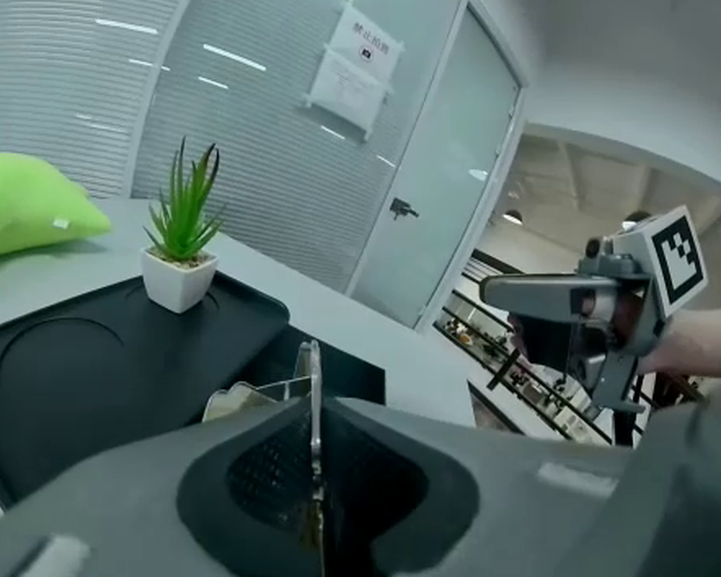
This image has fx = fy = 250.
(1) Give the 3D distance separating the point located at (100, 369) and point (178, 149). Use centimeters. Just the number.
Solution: 81.8
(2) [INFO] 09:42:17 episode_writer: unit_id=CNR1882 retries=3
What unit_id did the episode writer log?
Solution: The logged unit_id is CNR1882.
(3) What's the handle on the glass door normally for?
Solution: Opening and closing the door.
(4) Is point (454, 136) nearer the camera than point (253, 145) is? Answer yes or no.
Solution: No
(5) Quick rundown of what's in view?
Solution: A potted plant, a black tray, a bright green cushion-like item, a glass door, paper signs on the partition, and a hand-held device with a black-and-white marker.
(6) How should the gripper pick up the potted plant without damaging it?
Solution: Grip it gently by the pot rather than the leaves, and keep it upright.
